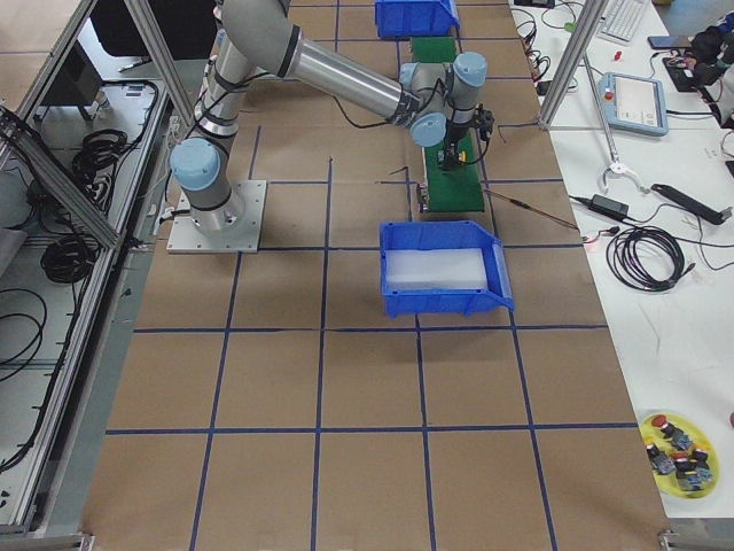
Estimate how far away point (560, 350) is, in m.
1.028
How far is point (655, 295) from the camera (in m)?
1.178
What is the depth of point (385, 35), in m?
1.647
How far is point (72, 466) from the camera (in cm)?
165.5
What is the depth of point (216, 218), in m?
1.154
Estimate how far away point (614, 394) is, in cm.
97.7
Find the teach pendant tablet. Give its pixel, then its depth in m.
(635, 103), 1.527 m
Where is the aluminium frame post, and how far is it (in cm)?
(587, 23), 109.9 cm
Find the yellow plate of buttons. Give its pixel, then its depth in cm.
(684, 462), 95.0 cm
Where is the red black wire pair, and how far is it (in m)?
(522, 206), 1.244 m
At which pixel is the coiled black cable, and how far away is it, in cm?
(622, 254), 124.4 cm
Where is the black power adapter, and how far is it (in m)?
(603, 203), 1.327 m
